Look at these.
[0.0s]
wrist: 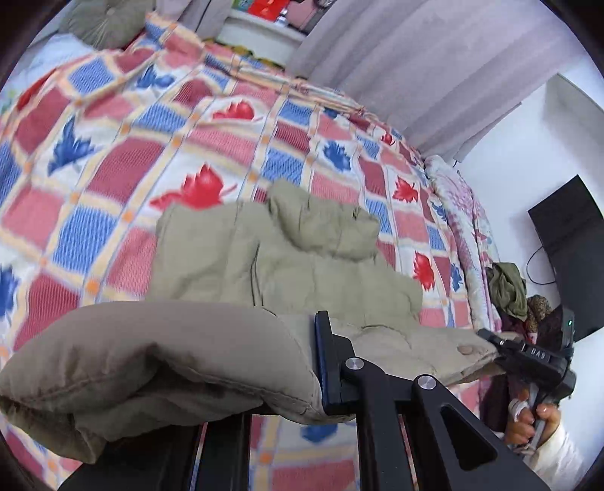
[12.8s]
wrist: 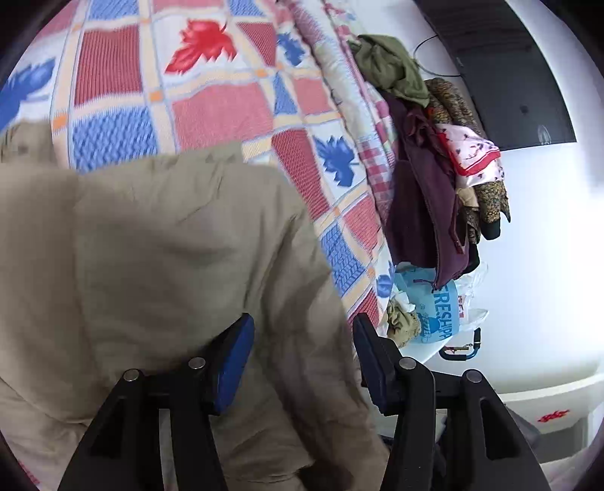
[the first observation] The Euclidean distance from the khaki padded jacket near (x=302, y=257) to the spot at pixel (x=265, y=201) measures 147 millimeters.
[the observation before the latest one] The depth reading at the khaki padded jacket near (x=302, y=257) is 384 millimeters.
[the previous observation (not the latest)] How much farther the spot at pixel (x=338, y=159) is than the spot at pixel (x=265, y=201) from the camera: 152 millimeters.
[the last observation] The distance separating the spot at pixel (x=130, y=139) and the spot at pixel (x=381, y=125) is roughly 508 millimeters.
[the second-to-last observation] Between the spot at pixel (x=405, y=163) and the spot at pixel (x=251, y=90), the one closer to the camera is the spot at pixel (x=251, y=90).
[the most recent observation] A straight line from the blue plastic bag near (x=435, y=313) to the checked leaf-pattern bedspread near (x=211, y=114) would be 849 millimeters long.
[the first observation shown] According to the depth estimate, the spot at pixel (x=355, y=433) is 314 millimeters from the camera.
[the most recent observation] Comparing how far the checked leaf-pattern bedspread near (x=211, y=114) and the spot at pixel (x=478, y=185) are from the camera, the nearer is the checked leaf-pattern bedspread near (x=211, y=114).
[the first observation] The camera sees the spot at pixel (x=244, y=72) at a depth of 524 millimeters.
